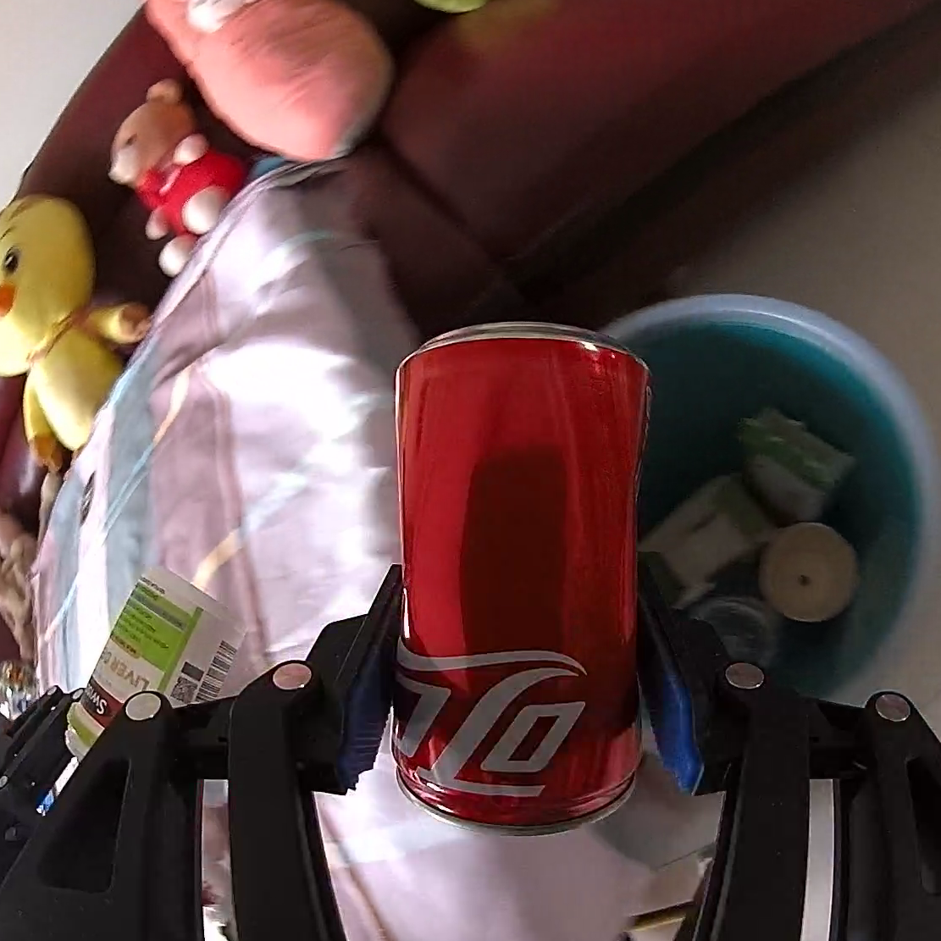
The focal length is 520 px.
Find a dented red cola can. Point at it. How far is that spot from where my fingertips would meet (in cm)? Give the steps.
Where the fingertips would meet: pixel (524, 591), depth ≈ 12.9 cm
Dented red cola can: pixel (520, 423), depth ≈ 8.4 cm
Forward = object depth - fingertip depth = 8.4 - 12.9 = -4.5 cm
Right of the fingertips ≈ -0.1 cm
Down from the fingertips ≈ -4.0 cm
Distance = √(forward² + right² + down²) = √((-4.5)² + (-0.1)² + (-4.0)²) = 6.0 cm
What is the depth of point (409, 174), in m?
0.495
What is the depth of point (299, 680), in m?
0.072
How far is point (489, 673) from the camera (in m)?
0.079
